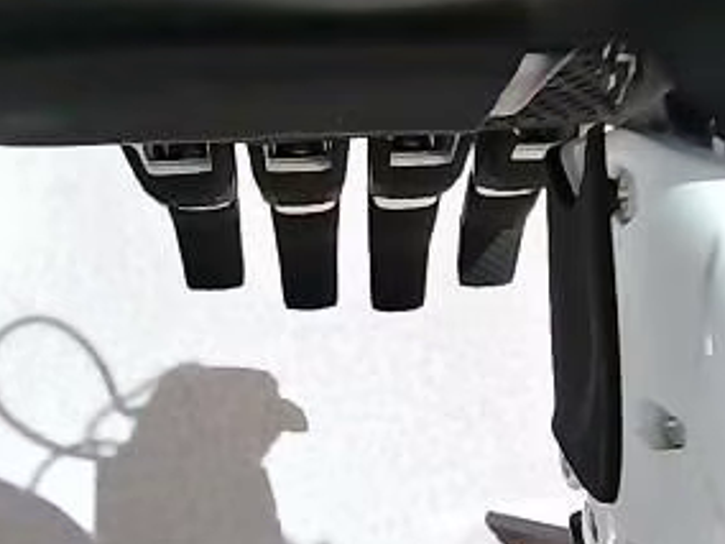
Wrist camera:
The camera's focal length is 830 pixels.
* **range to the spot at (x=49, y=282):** 56.3 centimeters.
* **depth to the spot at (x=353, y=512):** 56.2 centimeters.
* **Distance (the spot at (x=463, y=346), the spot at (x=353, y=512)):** 15.6 centimeters.
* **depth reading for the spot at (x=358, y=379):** 60.0 centimeters.
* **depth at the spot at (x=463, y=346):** 63.4 centimeters.
